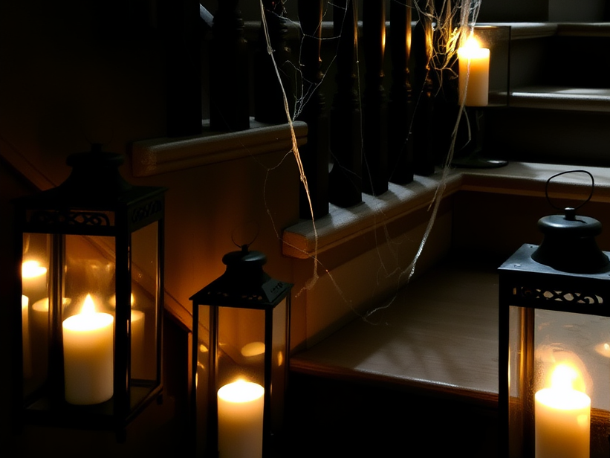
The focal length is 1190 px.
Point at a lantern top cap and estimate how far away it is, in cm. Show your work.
Pixel: (243, 282)
Edge pixels: (192, 295), (290, 282)
Size in the image = √((290 - 192)² + (295 - 282)²) = 99 px
Real size ≈ 10.8 cm
Distance = focal length × real size / size in the image = 1190 × 10.8 / 99 = 129.8 cm
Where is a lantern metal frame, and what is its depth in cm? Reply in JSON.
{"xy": [587, 300], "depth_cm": 123.4}
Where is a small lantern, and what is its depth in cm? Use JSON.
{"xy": [565, 388], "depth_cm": 129.1}
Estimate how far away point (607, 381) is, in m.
1.255
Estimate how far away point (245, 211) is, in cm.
146.1
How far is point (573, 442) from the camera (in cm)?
126.1
